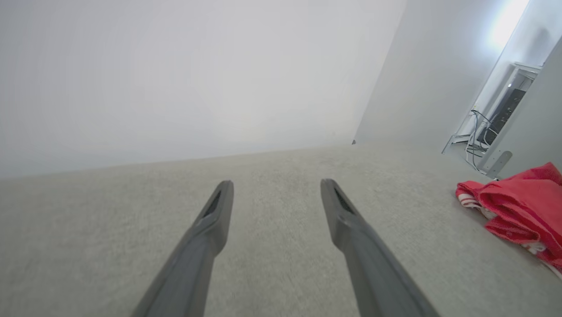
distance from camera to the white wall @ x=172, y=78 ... 0.38 m.
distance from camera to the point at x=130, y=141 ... 0.39 m.
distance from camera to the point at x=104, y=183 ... 0.24 m.
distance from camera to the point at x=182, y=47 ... 0.36 m.
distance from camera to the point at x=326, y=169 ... 0.34 m.
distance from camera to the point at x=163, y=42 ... 0.34 m.
